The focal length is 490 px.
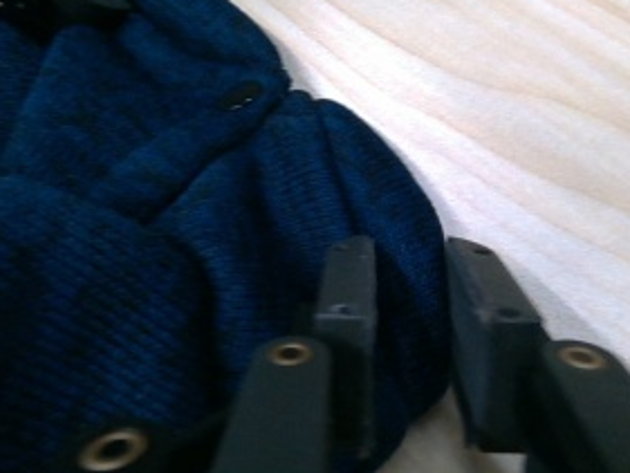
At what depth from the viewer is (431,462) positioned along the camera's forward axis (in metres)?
0.10

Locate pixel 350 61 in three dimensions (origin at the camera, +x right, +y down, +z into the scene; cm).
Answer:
(1.1, -5.1, 14.3)

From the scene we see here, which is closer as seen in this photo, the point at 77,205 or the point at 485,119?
the point at 77,205

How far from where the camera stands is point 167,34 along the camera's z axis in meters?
0.14

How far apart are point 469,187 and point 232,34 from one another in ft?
0.24

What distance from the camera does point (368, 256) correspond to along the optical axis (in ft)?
0.29

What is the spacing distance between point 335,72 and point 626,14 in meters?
0.08

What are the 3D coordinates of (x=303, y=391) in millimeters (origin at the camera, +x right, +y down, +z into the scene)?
(-1, 19, 59)

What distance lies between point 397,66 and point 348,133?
45mm

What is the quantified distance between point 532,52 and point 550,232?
5.4cm

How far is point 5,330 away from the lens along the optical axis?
0.08m

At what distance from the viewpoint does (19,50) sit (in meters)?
0.13

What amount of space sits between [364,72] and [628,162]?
7.5cm

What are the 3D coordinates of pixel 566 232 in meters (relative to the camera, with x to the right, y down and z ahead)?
(0.061, -0.001, 0.113)

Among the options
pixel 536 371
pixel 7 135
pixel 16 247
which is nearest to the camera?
pixel 536 371

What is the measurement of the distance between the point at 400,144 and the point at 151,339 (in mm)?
80

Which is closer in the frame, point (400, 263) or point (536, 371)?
point (536, 371)

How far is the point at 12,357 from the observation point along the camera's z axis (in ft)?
0.26

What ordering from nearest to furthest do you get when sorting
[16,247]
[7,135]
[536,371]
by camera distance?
1. [536,371]
2. [16,247]
3. [7,135]

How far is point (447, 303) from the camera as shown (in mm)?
89

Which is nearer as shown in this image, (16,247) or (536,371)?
(536,371)

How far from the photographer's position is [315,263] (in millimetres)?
96

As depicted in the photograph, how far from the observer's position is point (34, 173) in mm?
104
